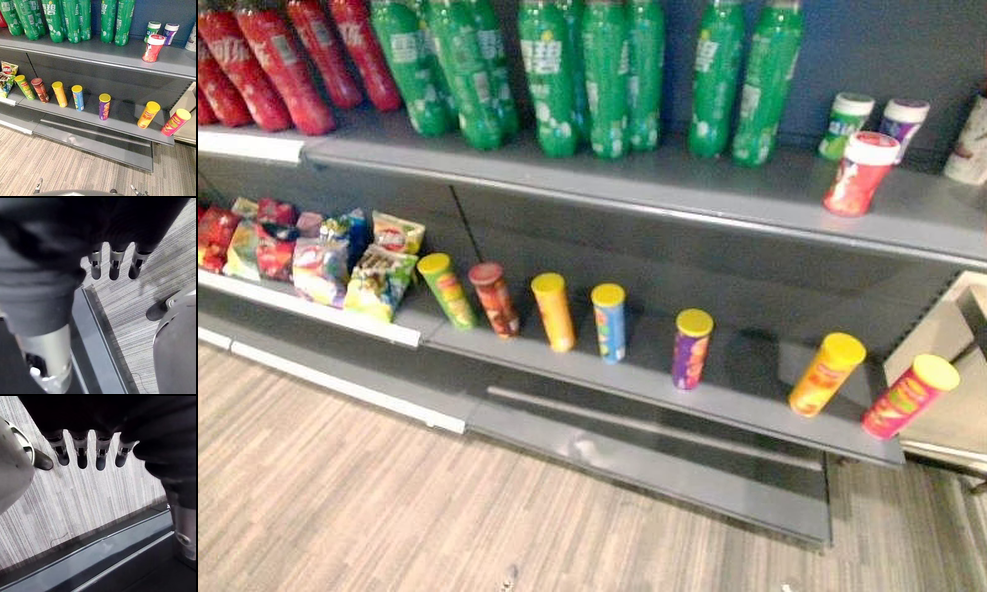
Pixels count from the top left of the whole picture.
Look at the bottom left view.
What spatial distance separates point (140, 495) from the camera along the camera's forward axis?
0.763m

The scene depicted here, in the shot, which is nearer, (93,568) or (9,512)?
(9,512)

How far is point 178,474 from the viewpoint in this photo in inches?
2.53

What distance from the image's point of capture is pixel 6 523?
51.7 centimetres

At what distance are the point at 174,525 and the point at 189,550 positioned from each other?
24mm

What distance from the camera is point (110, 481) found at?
2.225ft

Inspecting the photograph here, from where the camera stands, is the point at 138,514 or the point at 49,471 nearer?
the point at 49,471

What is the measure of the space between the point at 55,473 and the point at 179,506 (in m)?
0.560

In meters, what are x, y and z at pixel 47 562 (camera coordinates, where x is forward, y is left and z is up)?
(0.512, 0.213, -0.289)

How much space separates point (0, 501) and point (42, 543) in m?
0.513

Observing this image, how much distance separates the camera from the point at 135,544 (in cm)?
64.0

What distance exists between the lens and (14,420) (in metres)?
0.483

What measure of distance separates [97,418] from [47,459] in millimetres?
520

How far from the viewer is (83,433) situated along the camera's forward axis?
0.115 metres

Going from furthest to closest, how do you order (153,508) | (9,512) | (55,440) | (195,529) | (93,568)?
(153,508) > (93,568) > (9,512) > (55,440) > (195,529)

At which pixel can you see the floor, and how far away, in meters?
(83,502), 0.638 meters

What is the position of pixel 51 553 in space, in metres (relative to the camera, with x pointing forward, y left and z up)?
(0.600, 0.227, -0.289)

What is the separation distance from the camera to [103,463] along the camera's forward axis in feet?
0.561
